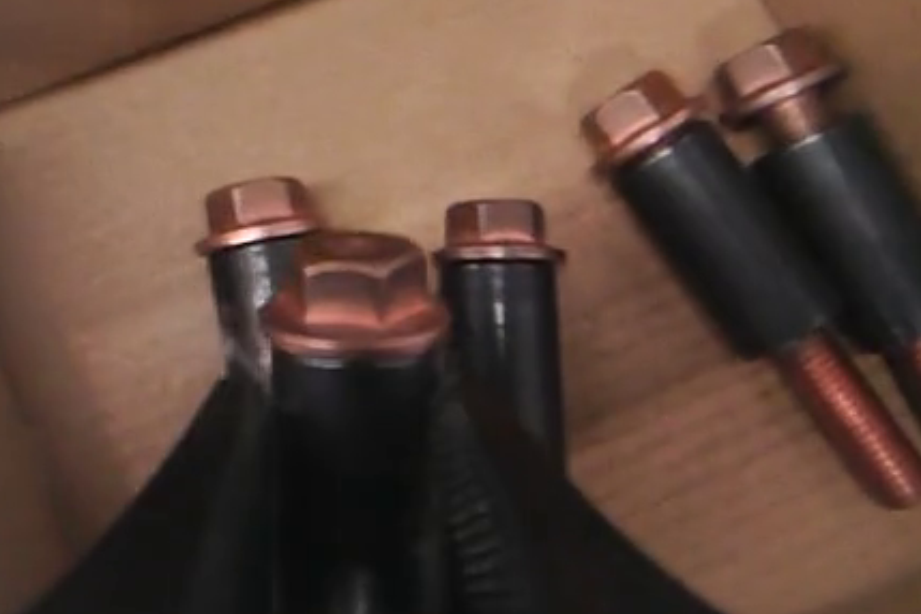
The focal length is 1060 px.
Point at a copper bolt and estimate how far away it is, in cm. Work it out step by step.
Location: (258, 209)
Opposite edges: (209, 221), (310, 198)
Size in pixels = √((310 − 209)² + (221 − 198)²) = 104 px
Physical size ≈ 1.6 cm
Distance = focal length × physical size / size in pixels = 1060 × 1.6 / 104 = 16.3 cm
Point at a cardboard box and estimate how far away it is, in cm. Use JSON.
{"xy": [381, 11], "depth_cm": 17.7}
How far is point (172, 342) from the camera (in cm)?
16.5
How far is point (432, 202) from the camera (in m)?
0.171
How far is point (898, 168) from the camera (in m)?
0.157
